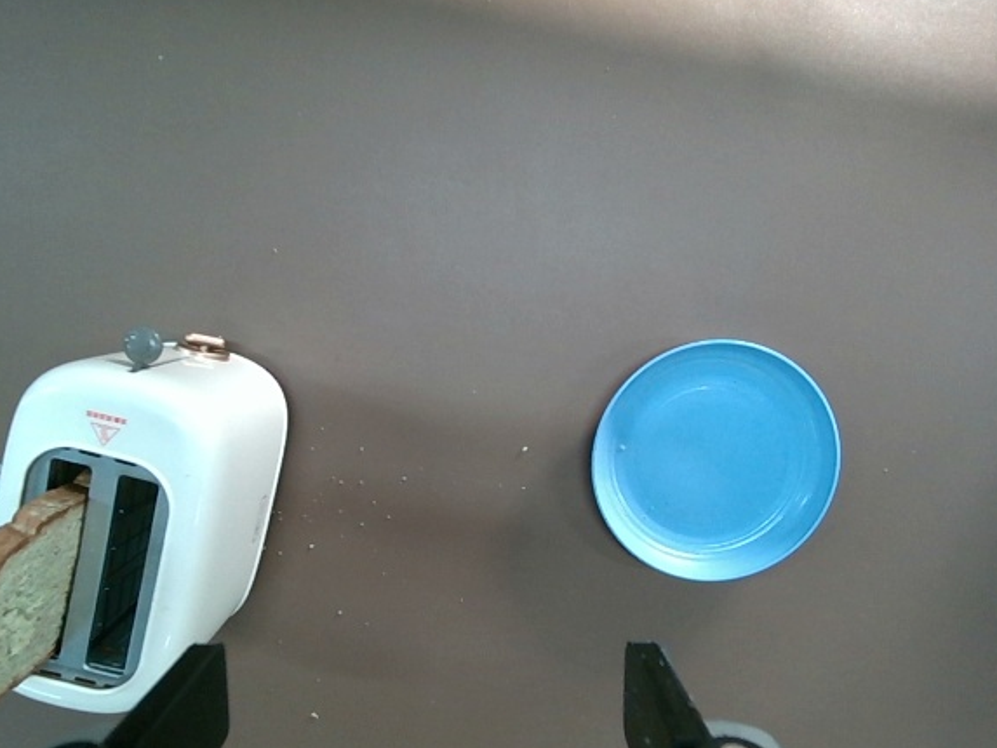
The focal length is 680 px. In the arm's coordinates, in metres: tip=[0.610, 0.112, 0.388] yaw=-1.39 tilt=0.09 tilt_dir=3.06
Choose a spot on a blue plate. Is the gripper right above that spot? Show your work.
Blue plate: at (717, 439)
Going straight down, the gripper lands at: (468, 395)
Error right in the image ≈ 0.205 m
Error up in the image ≈ -0.040 m
Image right, in the arm's axes = (cos(yaw), sin(yaw)) = (cos(-1.39), sin(-1.39)) = (0.180, -0.984)
Image up, in the arm's axes = (-sin(yaw), cos(yaw)) = (0.984, 0.180)
Move = error right · image right + error up · image up = 0.205 · (0.180, -0.984) + (-0.040) · (0.984, 0.180) = (-0.002, -0.209) m
New position = tip + move = (0.610, 0.112) + (-0.002, -0.209) = (0.608, -0.097) m
Length of the move = √((-0.002)² + (-0.209)²) = 0.209 m
Lined up (within 0.02 m)? 0.209 ≥ 0.02, so no
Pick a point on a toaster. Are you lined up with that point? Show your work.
Toaster: at (173, 425)
Going straight down, the gripper lands at: (468, 395)
Error right in the image ≈ -0.167 m
Error up in the image ≈ 0.013 m, ignoring height (the point only appears below the landing spot because of the viewpoint)
Image right, in the arm's axes = (cos(yaw), sin(yaw)) = (cos(-1.39), sin(-1.39)) = (0.180, -0.984)
Image up, in the arm's axes = (-sin(yaw), cos(yaw)) = (0.984, 0.180)
Move = error right · image right + error up · image up = -0.167 · (0.180, -0.984) + 0.013 · (0.984, 0.180) = (-0.017, 0.167) m
New position = tip + move = (0.610, 0.112) + (-0.017, 0.167) = (0.593, 0.279) m
Length of the move = √((-0.017)² + 0.167²) = 0.168 m
Lined up (within 0.02 m)? 0.168 ≥ 0.02, so no
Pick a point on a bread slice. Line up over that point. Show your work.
Bread slice: at (6, 607)
Going straight down, the gripper lands at: (468, 395)
Error right in the image ≈ -0.241 m
Error up in the image ≈ -0.073 m
Image right, in the arm's axes = (cos(yaw), sin(yaw)) = (cos(-1.39), sin(-1.39)) = (0.180, -0.984)
Image up, in the arm's axes = (-sin(yaw), cos(yaw)) = (0.984, 0.180)
Move = error right · image right + error up · image up = -0.241 · (0.180, -0.984) + (-0.073) · (0.984, 0.180) = (-0.115, 0.224) m
New position = tip + move = (0.610, 0.112) + (-0.115, 0.224) = (0.495, 0.336) m
Length of the move = √((-0.115)² + 0.224²) = 0.252 m
Lined up before moving (within 0.02 m)? 0.252 ≥ 0.02, so no
